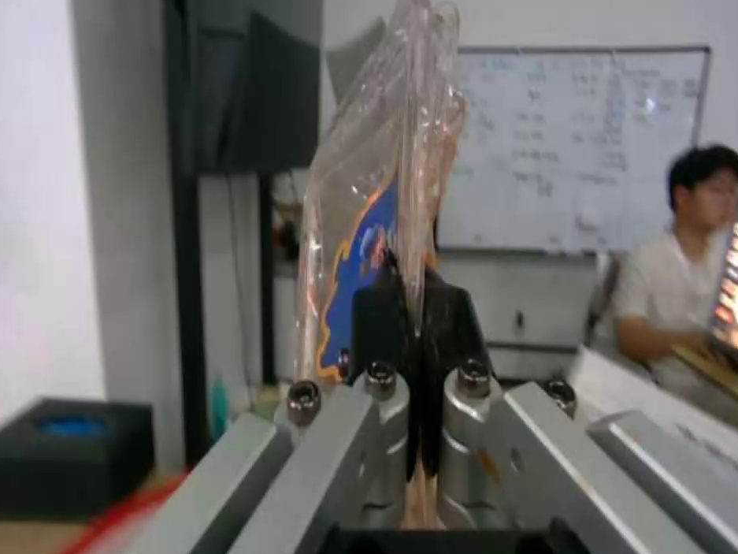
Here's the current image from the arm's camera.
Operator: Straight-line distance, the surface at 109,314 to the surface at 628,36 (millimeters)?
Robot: 3186
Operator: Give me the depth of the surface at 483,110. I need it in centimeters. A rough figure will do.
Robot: 269
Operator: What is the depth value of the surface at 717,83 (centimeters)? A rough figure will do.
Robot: 260
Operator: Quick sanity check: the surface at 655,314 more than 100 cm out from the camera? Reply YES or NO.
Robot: YES
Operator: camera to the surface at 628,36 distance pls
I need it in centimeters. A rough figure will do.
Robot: 256
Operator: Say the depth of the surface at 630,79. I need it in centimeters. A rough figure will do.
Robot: 262
